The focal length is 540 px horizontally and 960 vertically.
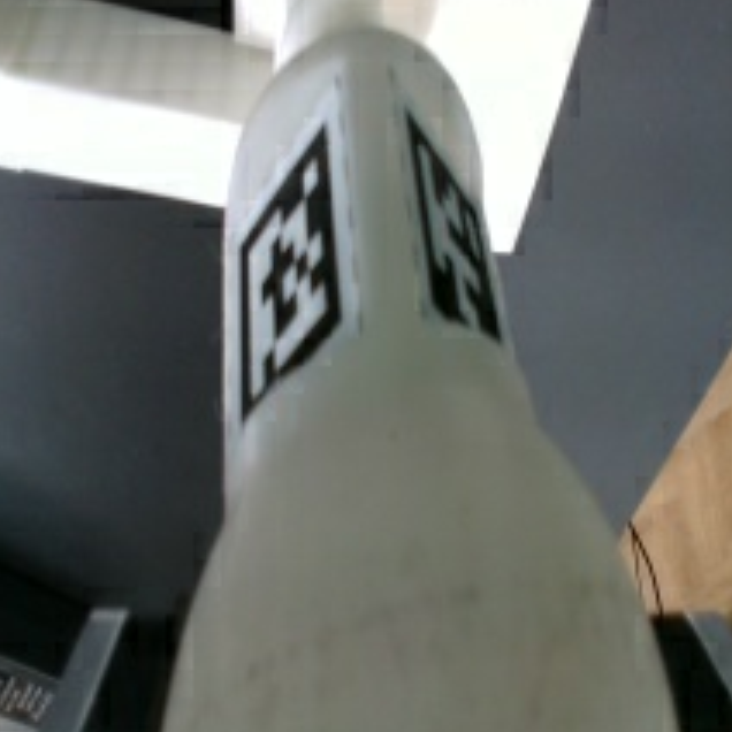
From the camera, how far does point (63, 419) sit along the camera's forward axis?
280mm

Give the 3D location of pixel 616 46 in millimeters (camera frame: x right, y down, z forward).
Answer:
(93, -67, 204)

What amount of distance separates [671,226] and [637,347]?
0.04 meters

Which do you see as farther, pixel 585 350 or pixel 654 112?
pixel 585 350

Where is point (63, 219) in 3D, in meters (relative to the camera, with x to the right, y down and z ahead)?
(-0.125, -0.034, 0.226)

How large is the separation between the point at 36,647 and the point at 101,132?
0.803 feet

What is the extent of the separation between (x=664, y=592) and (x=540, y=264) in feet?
6.08

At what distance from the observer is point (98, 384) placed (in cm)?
27.1

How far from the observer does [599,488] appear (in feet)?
1.09

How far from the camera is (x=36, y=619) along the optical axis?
0.34 meters

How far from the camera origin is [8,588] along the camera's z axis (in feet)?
1.09

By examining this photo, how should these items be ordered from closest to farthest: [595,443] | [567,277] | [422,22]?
[422,22], [567,277], [595,443]

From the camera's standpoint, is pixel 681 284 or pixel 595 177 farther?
pixel 681 284

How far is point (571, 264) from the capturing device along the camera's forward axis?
0.822 ft

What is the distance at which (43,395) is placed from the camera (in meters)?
0.27

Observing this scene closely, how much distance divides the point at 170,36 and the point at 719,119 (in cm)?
21.2

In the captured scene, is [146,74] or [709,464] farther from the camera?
[709,464]

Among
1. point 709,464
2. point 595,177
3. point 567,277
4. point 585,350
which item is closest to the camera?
point 595,177

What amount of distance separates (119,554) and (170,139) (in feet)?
0.70

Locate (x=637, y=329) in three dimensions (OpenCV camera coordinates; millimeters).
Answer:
(135, -10, 272)

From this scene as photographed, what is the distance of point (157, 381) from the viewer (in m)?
0.27

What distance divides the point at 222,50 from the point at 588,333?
0.19 meters

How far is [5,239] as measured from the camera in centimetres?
22.8
